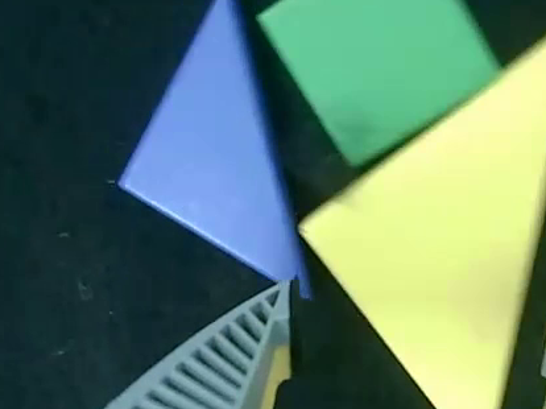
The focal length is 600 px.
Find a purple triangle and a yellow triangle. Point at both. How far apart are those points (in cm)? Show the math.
Purple triangle: pixel (202, 166), depth ≈ 12.2 cm
Yellow triangle: pixel (427, 242), depth ≈ 12.4 cm
Offset in the image plane ≈ 4.9 cm
Depth offset = 12.4 - 12.2 = 0.2 cm
Straight-line distance = √(offset in the image plane² + depth offset²) = √(4.9² + 0.2²) = 4.9 cm
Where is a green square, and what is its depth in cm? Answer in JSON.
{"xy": [381, 44], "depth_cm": 11.5}
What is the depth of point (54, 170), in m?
0.132
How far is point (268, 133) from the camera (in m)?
0.122
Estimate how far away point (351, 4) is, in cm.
11.4
